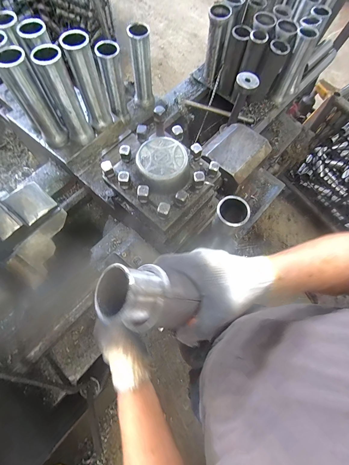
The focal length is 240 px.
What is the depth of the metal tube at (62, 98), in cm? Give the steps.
Endpoints: (40, 45), (88, 143)
Real span ≈ 22.9 cm
Span in pixels = √((88 - 40)² + (143 - 45)²) = 109 px
Distance from the camera = focal length × real span / span in pixels = 240 × 22.9 / 109 = 50.4 cm
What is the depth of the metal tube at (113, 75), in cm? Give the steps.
Endpoints: (104, 39), (125, 121)
Real span ≈ 21.0 cm
Span in pixels = √((125 - 104)² + (121 - 39)²) = 85 px
Distance from the camera = focal length × real span / span in pixels = 240 × 21.0 / 85 = 59.3 cm
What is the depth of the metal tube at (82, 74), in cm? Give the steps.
Endpoints: (70, 29), (108, 126)
Real span ≈ 22.5 cm
Span in pixels = √((108 - 70)² + (126 - 29)²) = 104 px
Distance from the camera = focal length × real span / span in pixels = 240 × 22.5 / 104 = 51.9 cm
